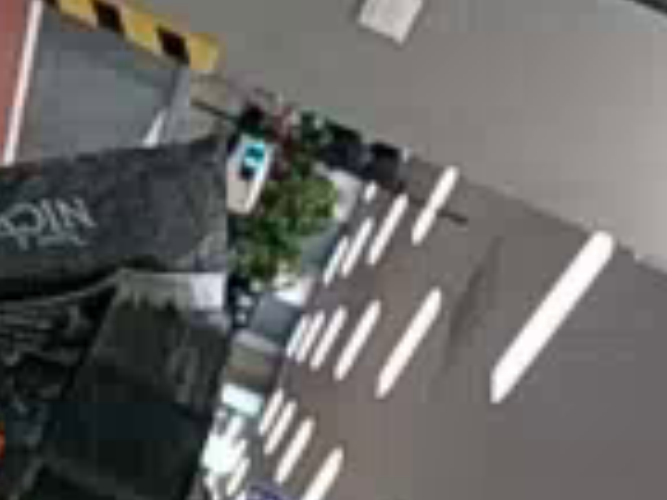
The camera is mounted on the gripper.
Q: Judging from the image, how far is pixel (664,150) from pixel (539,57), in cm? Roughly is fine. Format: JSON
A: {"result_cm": 40}
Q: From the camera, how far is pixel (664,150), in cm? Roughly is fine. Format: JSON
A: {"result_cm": 253}
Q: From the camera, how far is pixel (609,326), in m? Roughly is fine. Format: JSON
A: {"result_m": 4.16}
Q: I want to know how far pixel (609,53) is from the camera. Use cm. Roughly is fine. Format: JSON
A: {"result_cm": 242}
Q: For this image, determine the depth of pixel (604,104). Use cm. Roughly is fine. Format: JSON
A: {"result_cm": 249}
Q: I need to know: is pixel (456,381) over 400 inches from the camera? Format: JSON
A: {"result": false}
